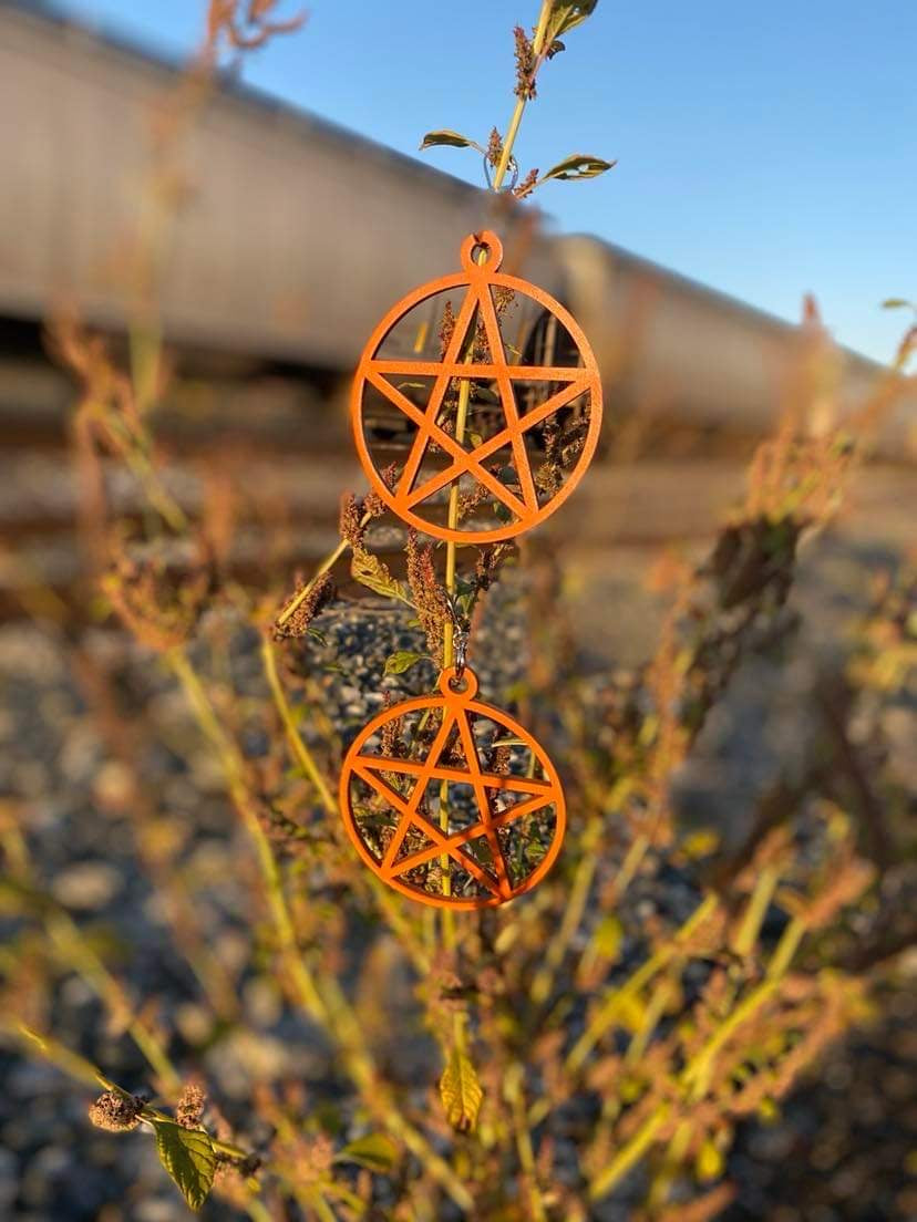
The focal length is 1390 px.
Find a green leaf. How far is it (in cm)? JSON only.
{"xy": [186, 1159], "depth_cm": 29.0}
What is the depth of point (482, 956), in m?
0.40
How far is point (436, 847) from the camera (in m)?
0.31
